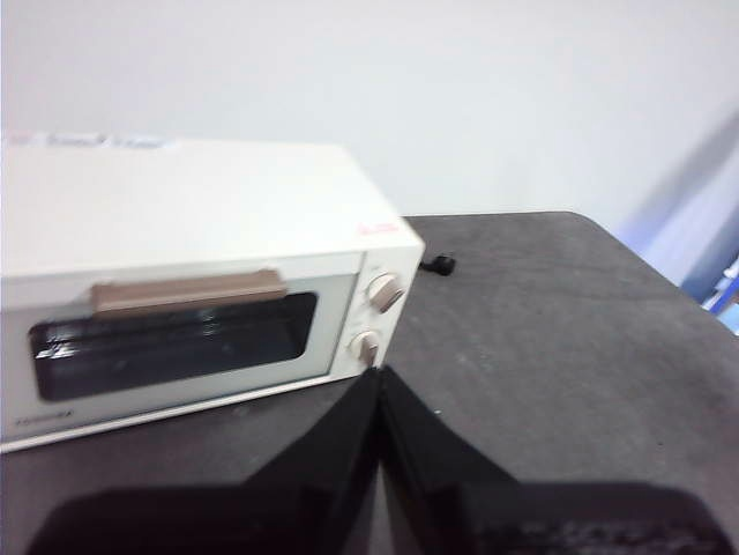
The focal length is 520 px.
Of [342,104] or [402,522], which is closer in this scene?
[402,522]

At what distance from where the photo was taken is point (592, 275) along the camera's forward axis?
0.959 m

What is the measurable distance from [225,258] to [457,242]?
0.593 m

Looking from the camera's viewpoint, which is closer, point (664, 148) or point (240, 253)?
point (240, 253)

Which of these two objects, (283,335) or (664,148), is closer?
(283,335)

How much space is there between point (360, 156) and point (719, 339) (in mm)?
680

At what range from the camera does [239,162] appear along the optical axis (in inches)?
20.92

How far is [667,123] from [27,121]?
114.9cm

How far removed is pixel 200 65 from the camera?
65.7 cm

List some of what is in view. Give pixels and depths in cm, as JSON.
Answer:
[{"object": "oven", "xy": [198, 301], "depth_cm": 38.3}]

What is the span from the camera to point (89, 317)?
0.385m

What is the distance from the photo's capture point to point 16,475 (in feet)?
1.441

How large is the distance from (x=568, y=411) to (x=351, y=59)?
55.2 centimetres

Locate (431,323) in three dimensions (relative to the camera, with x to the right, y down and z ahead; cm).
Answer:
(7.4, 6.4, 73.5)

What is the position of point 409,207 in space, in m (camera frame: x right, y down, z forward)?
(0.056, -0.129, 0.959)

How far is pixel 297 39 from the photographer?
686mm

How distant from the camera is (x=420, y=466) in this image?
83 mm

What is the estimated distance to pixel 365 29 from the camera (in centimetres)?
71.4
